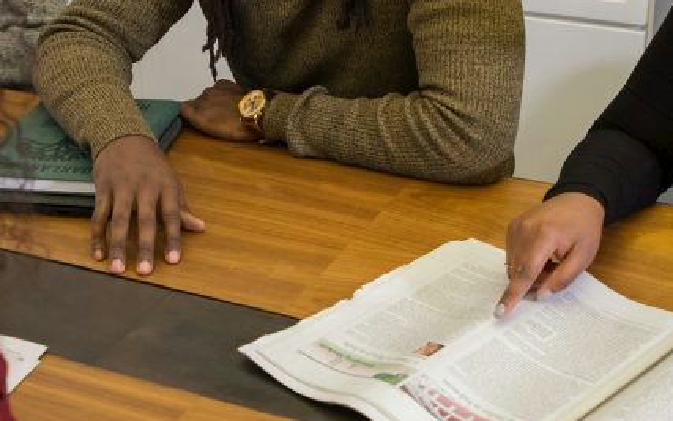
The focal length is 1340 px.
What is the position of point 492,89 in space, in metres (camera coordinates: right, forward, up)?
(0.20, 1.70, 0.15)

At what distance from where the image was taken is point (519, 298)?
1.32 meters

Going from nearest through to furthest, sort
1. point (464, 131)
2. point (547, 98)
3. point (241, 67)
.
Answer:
1. point (464, 131)
2. point (241, 67)
3. point (547, 98)

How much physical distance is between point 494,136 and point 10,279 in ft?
2.03

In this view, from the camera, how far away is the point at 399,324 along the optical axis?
1325mm

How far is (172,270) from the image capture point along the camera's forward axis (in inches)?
57.9

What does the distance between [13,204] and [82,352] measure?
273 mm

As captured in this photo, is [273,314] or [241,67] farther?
[241,67]

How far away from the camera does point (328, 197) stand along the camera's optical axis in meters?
1.63

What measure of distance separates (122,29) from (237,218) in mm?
438

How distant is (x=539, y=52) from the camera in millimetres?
2645

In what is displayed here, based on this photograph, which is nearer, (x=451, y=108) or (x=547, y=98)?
(x=451, y=108)

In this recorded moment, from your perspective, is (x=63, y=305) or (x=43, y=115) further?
(x=43, y=115)

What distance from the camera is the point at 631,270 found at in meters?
1.45

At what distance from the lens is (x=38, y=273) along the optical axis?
144cm

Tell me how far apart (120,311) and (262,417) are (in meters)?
0.26

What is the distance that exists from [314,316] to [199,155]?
473mm

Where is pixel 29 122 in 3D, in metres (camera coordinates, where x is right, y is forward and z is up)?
(-0.42, 1.82, 0.12)

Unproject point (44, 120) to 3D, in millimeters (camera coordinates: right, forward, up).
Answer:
(-396, 1817, 122)

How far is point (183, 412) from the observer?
47.5 inches

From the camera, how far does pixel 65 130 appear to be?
176 cm

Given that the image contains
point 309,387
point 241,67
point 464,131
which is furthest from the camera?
point 241,67

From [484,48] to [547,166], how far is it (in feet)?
3.53
